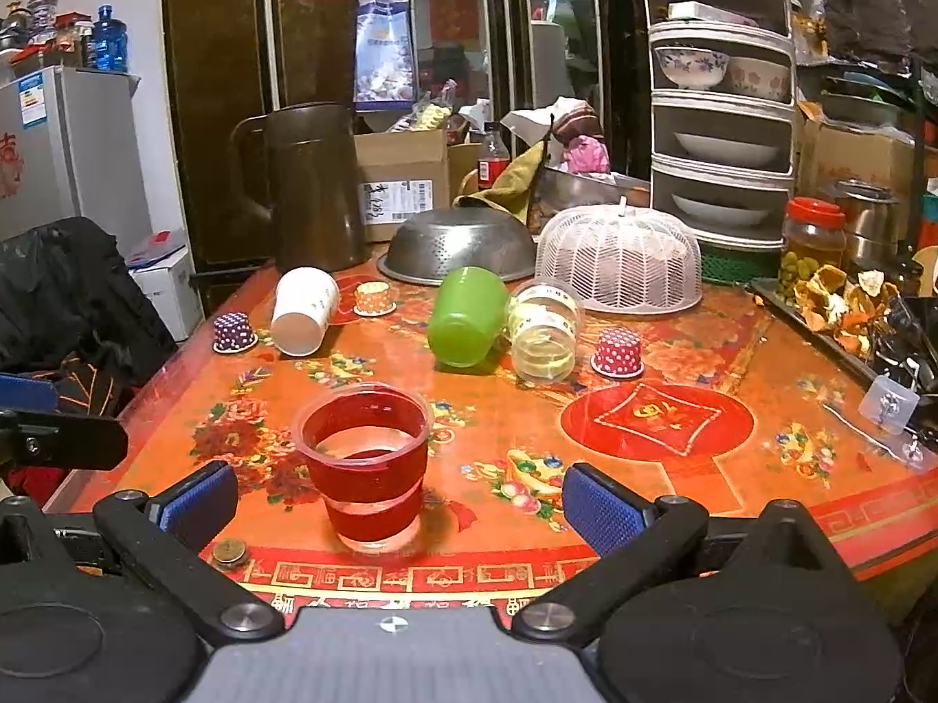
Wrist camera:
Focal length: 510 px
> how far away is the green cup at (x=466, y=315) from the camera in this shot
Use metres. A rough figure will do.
The camera is 0.43m from the green cup at (x=466, y=315).
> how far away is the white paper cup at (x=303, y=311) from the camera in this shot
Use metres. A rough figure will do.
The camera is 0.48m from the white paper cup at (x=303, y=311).
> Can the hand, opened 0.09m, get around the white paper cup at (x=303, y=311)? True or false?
True
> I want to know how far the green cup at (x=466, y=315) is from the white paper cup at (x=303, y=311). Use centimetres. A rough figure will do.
~16cm
